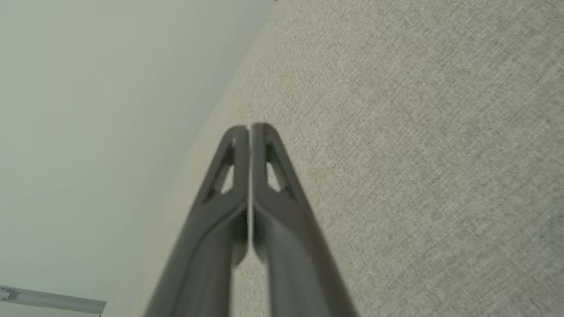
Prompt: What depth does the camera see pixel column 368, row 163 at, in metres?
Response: 0.220

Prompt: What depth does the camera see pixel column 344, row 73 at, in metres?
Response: 0.256

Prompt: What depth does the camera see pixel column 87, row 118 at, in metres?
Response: 0.797

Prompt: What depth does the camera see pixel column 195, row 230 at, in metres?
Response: 0.075

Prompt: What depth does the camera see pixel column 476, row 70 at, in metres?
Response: 0.182

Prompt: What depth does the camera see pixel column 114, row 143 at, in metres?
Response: 0.851

